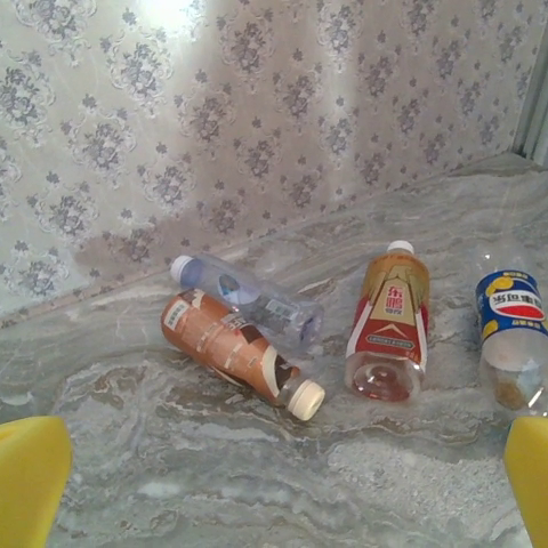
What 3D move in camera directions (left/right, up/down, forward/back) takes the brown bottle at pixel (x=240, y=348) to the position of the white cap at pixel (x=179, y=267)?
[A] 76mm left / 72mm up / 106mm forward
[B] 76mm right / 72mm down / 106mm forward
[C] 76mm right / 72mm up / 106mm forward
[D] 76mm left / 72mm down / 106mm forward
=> A
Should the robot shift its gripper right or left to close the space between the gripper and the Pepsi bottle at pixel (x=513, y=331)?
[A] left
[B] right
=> B
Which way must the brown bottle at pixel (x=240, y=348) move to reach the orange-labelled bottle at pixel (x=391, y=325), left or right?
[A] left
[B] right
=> B
